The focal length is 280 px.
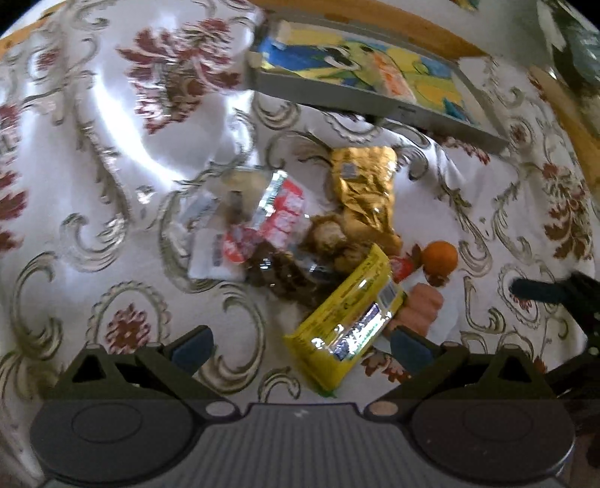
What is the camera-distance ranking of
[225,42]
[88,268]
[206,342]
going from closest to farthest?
[206,342] < [88,268] < [225,42]

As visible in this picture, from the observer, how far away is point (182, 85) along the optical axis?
0.217m

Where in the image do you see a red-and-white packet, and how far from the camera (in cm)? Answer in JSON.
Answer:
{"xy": [281, 214], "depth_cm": 20.9}

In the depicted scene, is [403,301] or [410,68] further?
[410,68]

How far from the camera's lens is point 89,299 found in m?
0.150

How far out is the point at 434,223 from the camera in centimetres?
28.3

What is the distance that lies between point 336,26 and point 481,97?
0.912 ft

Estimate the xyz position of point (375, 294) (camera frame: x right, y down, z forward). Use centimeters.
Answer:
(5.3, 2.4, 19.7)

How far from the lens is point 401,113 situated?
271 mm

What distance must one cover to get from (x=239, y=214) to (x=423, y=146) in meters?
0.187

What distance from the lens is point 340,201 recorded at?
0.243 m

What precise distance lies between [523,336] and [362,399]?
19.5cm

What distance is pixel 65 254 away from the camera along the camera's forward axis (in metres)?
0.147

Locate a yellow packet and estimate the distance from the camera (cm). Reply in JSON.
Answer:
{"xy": [348, 318], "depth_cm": 18.4}

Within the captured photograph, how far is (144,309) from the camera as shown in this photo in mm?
166

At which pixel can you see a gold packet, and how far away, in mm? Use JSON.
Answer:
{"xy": [369, 188], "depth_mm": 236}

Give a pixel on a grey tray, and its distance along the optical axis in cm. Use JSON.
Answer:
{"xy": [336, 99], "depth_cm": 26.0}

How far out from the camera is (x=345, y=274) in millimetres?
214

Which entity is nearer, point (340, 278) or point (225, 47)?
point (340, 278)

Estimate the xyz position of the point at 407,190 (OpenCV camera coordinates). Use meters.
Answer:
(0.109, -0.074, 0.269)

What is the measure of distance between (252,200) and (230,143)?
0.063 metres
